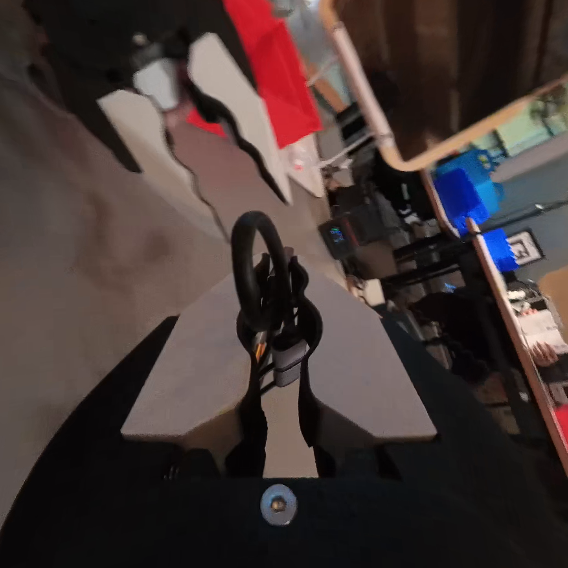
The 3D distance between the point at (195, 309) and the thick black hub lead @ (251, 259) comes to 2.7 centimeters.
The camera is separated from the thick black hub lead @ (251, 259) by 8.6 centimeters.
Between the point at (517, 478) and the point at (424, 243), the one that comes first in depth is the point at (517, 478).
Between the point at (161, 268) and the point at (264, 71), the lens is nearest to the point at (161, 268).
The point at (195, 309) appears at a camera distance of 10.0 centimeters.
